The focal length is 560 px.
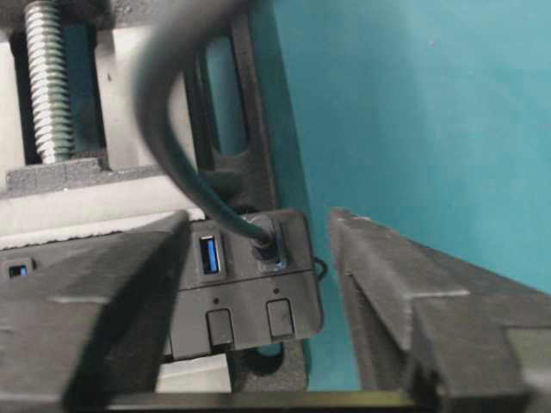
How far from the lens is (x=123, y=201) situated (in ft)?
0.625

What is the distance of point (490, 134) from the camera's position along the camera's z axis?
0.855 feet

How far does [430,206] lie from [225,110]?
0.103 metres

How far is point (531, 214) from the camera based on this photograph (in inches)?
10.11

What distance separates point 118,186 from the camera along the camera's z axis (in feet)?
0.627

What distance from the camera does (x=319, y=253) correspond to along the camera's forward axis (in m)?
0.248

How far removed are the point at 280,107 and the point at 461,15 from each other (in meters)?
0.099

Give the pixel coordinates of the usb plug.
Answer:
[264,241]

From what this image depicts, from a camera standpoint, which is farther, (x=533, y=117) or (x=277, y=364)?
(x=533, y=117)

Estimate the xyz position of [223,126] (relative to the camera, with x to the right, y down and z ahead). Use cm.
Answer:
(-2.2, -4.0, 25.4)

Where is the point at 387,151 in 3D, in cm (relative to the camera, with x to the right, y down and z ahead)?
(5.3, -2.9, 25.6)

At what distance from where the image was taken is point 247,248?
7.51 inches

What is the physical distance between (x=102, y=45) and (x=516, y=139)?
189 mm

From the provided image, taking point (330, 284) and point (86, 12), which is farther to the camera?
point (330, 284)

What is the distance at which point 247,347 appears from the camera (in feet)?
0.613

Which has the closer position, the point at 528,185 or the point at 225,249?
the point at 225,249

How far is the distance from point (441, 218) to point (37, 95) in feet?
0.578

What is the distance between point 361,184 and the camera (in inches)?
9.97
